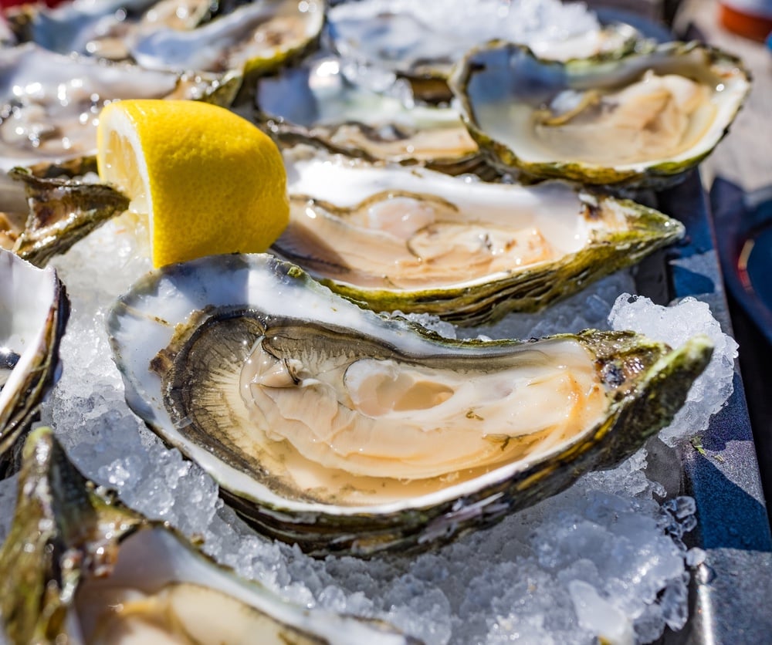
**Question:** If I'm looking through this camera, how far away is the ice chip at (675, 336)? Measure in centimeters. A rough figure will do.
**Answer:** About 22 cm.

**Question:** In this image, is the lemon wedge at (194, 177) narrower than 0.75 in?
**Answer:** No.

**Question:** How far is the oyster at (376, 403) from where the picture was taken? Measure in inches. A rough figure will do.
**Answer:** About 8 in.

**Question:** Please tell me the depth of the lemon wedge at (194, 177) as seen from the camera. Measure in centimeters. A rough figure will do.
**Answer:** About 22 cm.

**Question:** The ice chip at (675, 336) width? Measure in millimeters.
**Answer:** About 24 mm.

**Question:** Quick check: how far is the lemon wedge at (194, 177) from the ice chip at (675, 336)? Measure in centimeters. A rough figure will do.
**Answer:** About 10 cm.

